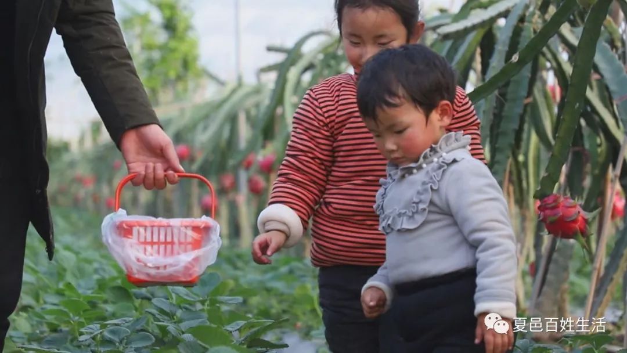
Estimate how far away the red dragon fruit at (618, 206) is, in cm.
480.7
